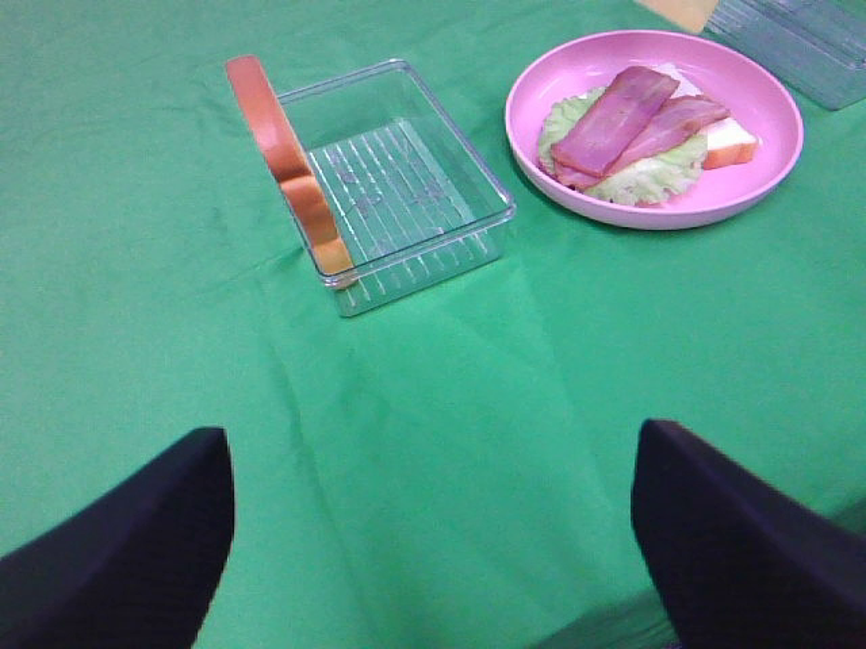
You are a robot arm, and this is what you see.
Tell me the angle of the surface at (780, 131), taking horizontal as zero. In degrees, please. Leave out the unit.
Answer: 46
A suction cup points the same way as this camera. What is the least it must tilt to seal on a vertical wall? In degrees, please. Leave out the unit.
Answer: 55
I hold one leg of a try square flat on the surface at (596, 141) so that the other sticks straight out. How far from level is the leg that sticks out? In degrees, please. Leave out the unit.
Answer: 78
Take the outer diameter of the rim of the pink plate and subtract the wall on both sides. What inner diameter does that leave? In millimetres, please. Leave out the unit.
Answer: 201
